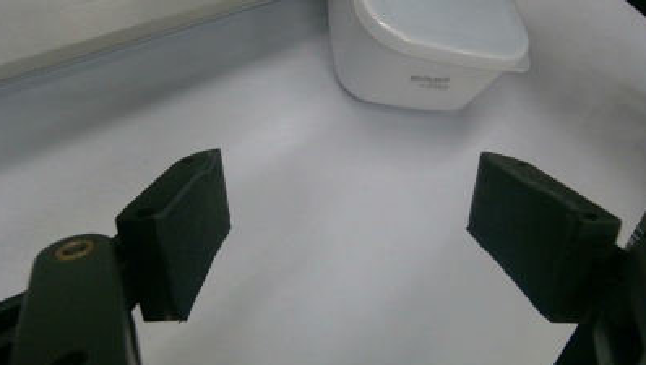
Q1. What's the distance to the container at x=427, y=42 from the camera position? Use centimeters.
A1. Maybe 19.3 cm.

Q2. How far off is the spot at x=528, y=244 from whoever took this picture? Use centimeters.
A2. Roughly 8.4 cm from the viewpoint.

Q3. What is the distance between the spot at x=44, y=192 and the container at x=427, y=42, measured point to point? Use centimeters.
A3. About 20.6 cm apart.

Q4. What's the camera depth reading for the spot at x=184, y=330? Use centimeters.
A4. The camera is 15.5 cm from the spot at x=184, y=330.

